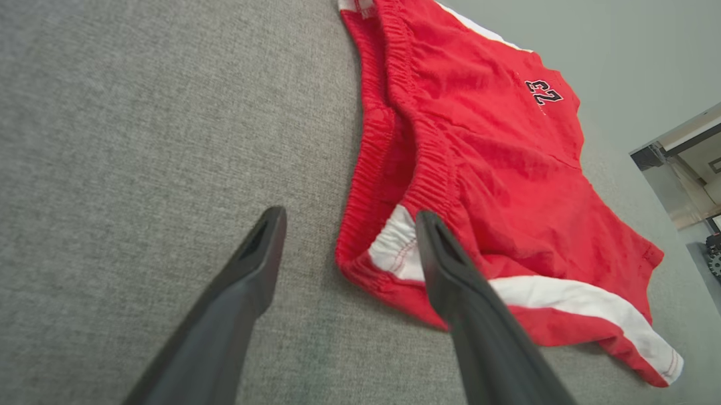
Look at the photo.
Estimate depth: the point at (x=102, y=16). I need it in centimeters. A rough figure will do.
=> Somewhere near 12cm.
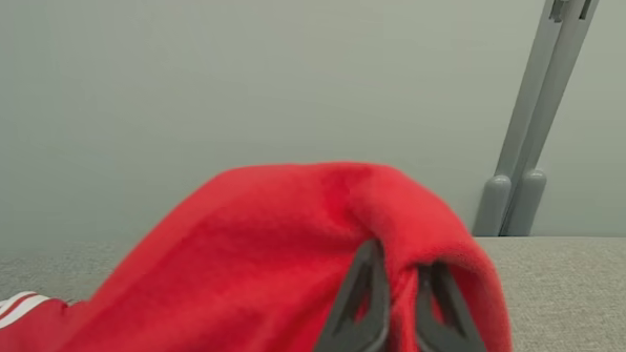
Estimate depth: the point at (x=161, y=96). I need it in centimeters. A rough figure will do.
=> Somewhere near 64cm.
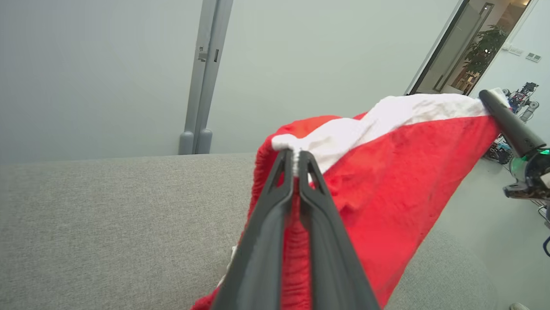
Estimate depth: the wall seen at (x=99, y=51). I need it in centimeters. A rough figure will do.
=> Somewhere near 52cm.
